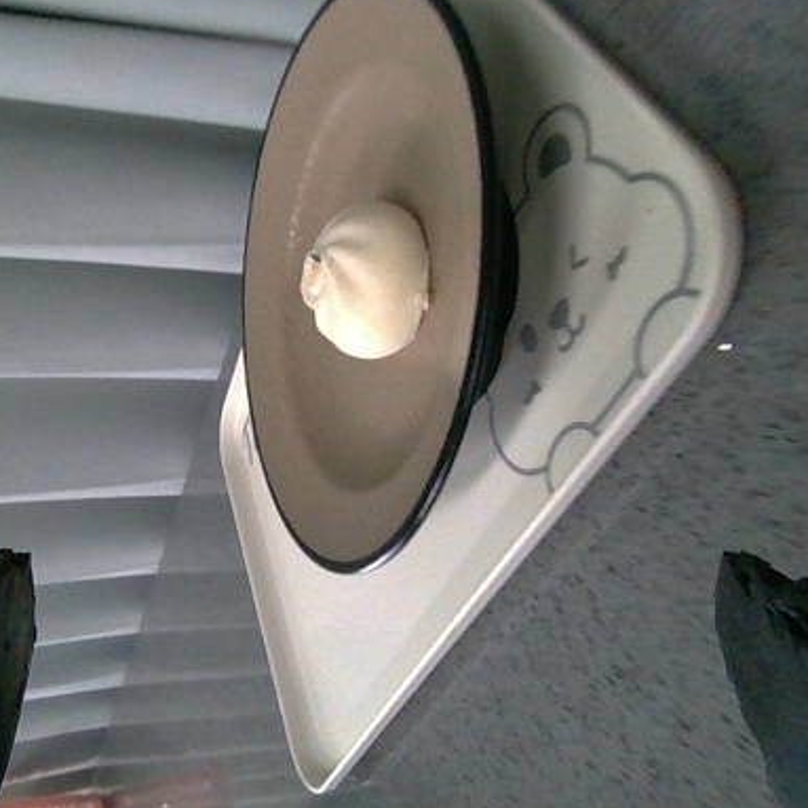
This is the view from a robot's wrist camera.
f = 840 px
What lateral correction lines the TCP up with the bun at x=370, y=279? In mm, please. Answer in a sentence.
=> To line the gripper up with the bun at x=370, y=279, it needs to move 22 millimetres to the right.
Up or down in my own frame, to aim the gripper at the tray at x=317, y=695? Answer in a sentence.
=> In gripper coordinates, pointing straight at the tray at x=317, y=695 requires the gripper to move down.
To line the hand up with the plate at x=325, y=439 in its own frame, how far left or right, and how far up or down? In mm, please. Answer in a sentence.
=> In the tool frame, pointing the fingers straight at the plate at x=325, y=439 calls for a shift of 9 millimetres to the right and 137 millimetres down.
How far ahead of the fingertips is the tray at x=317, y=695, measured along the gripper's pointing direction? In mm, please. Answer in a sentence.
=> The fingertips would come level with the tray at x=317, y=695 after a forward move of 233 millimetres.
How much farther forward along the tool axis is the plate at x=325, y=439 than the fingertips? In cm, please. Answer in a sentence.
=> The gripper's remaining advance to be level with the plate at x=325, y=439 is 23.6 centimetres.
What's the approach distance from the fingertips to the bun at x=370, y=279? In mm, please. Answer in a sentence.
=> The forward offset of the bun at x=370, y=279 from the gripper's fingertips along the gripper's axis is 207 millimetres.
